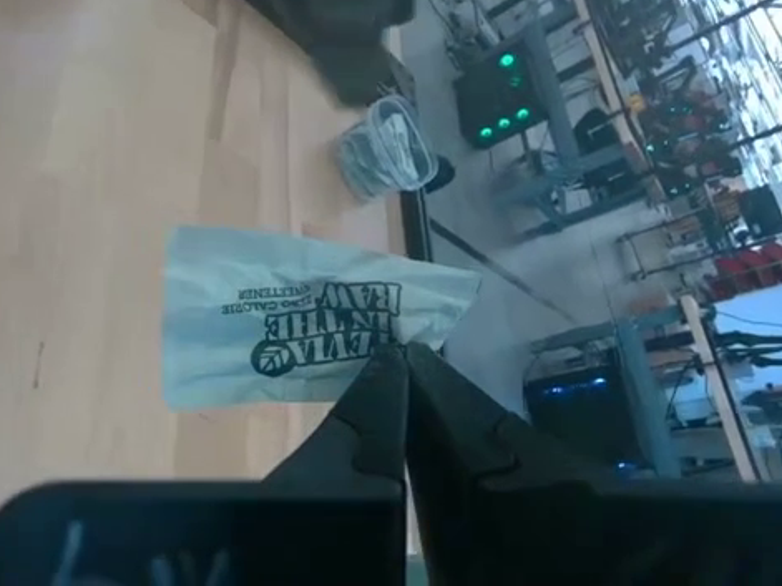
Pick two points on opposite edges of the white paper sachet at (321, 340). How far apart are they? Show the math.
Real span: about 3.3 cm
Endpoints: (321, 241), (321, 400)
Span in pixels = 400 - 241 = 159 px
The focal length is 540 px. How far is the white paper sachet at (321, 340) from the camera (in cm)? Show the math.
Distance from the camera = focal length * real span / span in pixels = 540 * 3.3 / 159 = 11.2 cm
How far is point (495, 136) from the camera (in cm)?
323.3
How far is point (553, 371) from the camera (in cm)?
272.6
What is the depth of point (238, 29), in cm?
43.4
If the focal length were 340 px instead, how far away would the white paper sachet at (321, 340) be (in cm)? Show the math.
Distance from the camera = focal length * real span / span in pixels = 340 * 3.3 / 159 = 7.1 cm
